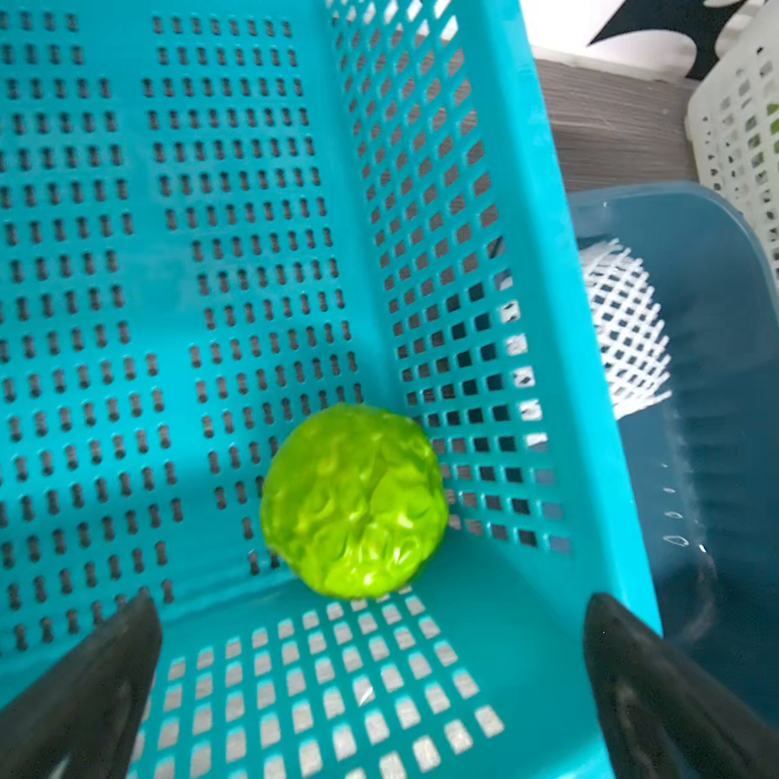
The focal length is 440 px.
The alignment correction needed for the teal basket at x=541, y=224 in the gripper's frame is 2.1in to the right and 2.6in up.
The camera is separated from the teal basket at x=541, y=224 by 5.1in.
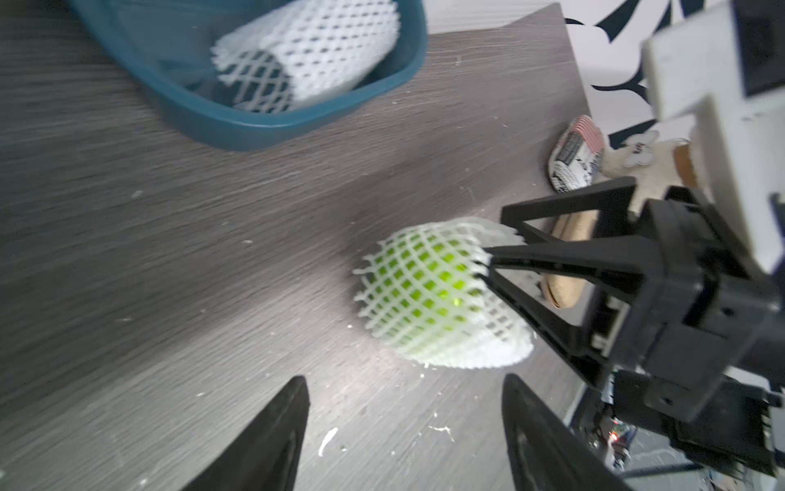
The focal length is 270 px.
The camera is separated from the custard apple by 6.1in.
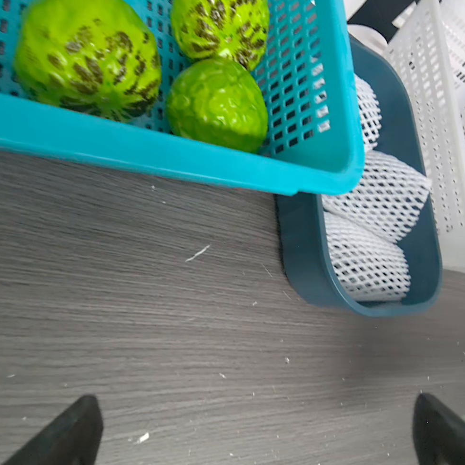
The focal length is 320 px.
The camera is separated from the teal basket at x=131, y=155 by 4.8in.
